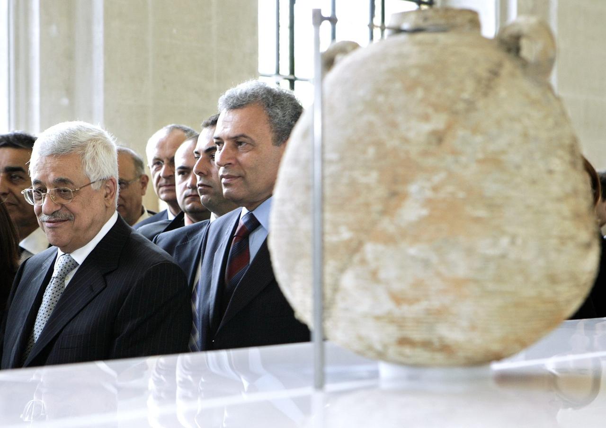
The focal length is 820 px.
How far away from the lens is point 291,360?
2129 mm

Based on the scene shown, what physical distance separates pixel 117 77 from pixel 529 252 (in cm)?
996

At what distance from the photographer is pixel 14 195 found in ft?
19.3

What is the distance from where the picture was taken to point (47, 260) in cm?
454

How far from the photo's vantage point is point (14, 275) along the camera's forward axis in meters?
4.89

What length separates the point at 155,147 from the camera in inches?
295

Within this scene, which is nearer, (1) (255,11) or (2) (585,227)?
(2) (585,227)

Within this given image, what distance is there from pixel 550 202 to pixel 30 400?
111cm

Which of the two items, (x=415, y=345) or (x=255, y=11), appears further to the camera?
(x=255, y=11)

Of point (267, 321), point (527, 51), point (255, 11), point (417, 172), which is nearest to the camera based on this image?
point (417, 172)

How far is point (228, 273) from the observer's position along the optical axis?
4.34 m

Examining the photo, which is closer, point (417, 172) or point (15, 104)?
point (417, 172)

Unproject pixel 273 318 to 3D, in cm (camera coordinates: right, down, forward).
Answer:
(-14, 51, 402)

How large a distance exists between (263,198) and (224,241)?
0.34m

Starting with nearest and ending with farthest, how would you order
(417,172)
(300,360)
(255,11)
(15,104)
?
(417,172), (300,360), (15,104), (255,11)

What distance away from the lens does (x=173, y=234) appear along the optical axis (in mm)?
5117

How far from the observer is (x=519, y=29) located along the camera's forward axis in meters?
1.62

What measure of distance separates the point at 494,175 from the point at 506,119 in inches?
4.6

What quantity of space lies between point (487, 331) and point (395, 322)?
0.17 meters

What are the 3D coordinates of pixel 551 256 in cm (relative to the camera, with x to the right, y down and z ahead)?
(46, 8, 150)

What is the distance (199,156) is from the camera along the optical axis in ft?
19.6

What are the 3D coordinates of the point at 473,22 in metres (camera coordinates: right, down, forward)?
(0.36, -0.40, 1.72)

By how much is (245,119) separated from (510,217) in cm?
346
